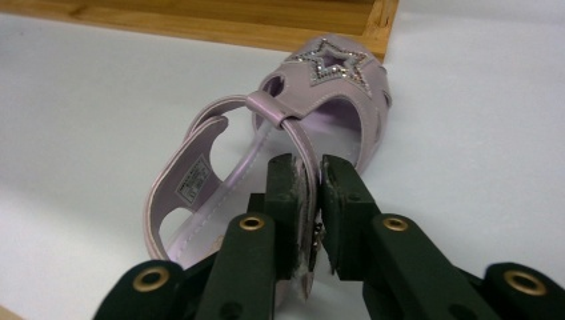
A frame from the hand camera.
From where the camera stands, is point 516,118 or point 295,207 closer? point 295,207
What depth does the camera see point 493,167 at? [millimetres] 158
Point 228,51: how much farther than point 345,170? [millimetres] 155
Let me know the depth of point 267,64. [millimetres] 230
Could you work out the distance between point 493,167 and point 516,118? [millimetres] 45
